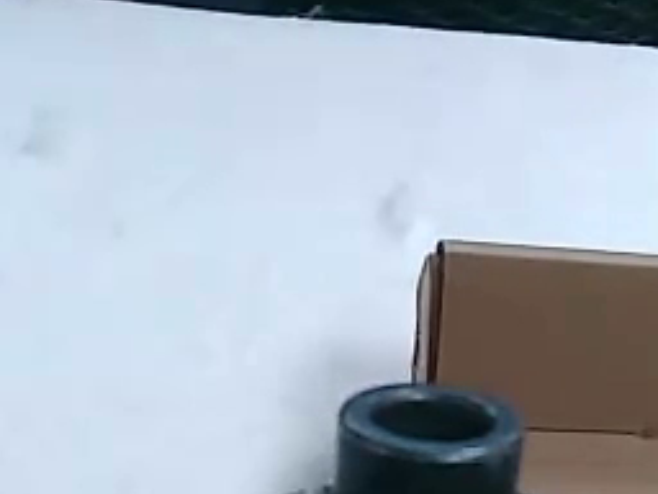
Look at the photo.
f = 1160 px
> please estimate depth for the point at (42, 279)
367 mm
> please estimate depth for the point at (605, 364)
290 mm
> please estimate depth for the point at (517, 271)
276 mm
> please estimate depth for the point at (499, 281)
279 mm
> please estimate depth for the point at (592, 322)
282 mm
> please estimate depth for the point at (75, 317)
351 mm
